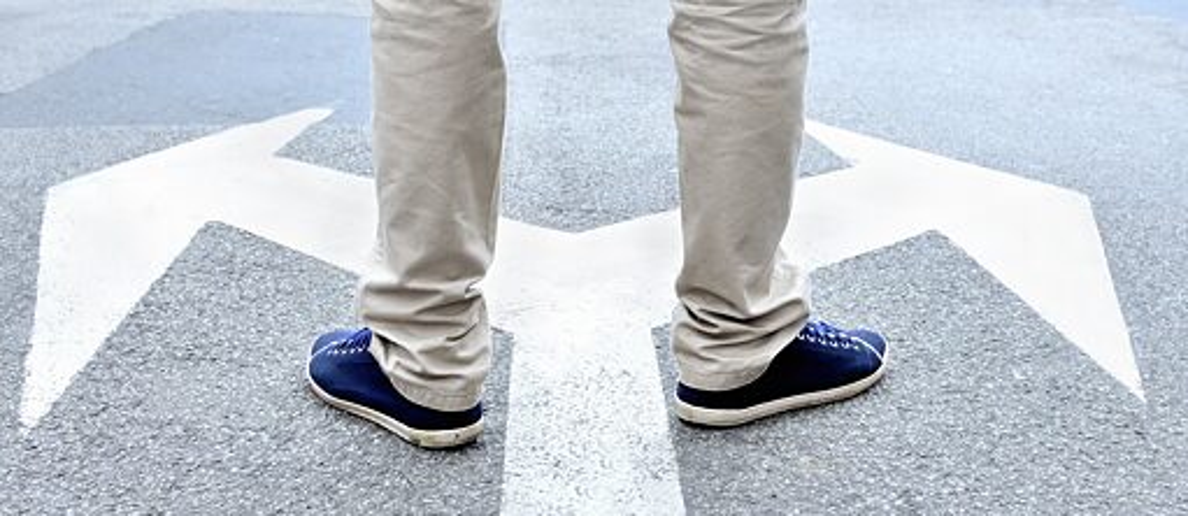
Who is nearer to the camera, the arrow pointing right or the white rubber sole at 779,403?

white rubber sole

The arrow pointing left is how far from the camera in feet?

9.9

What is the length of the navy blue canvas shoe at 793,377 at its widest or tallest, whichever is longer in feet?

0.9

Could you tell me how long the white rubber sole at 779,403 is in the real world in feet?

0.8

